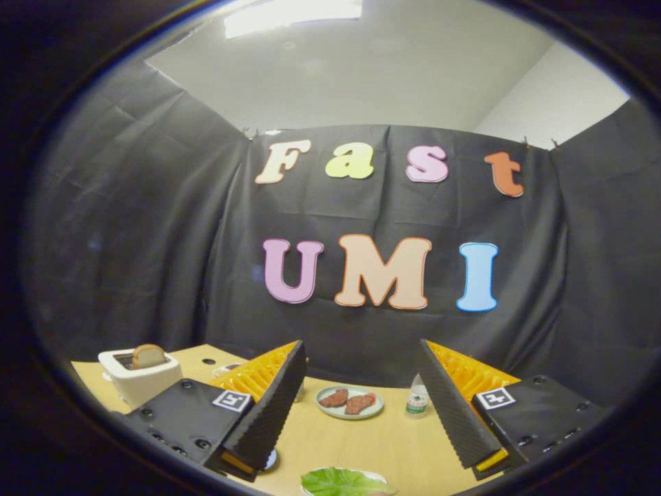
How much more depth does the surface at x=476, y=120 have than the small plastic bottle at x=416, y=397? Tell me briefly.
97.6 cm behind.
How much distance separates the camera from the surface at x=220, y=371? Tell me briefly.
Maybe 58.6 cm.
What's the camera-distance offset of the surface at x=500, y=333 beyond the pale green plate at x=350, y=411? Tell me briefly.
Roughly 13.0 cm.
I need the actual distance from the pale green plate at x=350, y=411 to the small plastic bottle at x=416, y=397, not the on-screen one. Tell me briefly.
About 19.4 cm apart.
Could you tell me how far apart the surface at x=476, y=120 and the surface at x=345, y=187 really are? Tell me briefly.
~165.7 cm
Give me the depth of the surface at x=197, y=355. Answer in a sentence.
Its depth is about 67.4 cm.
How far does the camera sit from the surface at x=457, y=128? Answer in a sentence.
Its depth is about 150.6 cm.
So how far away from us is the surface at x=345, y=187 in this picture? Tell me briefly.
94.1 cm or so.
